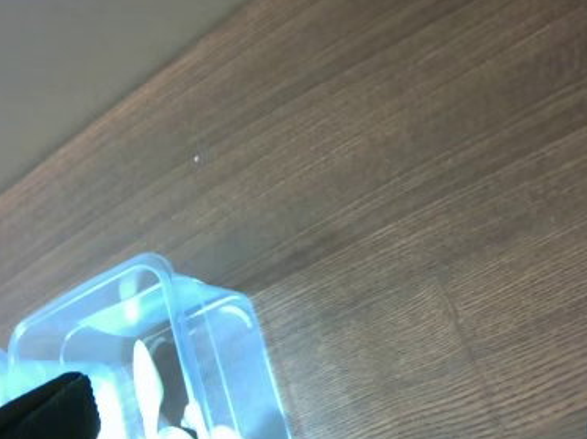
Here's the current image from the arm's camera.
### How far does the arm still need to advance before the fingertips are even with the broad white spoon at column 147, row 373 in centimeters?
22 cm.

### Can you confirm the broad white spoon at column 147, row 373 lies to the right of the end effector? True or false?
False.

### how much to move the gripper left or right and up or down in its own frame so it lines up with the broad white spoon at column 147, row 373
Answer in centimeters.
Left 15 cm, down 20 cm.

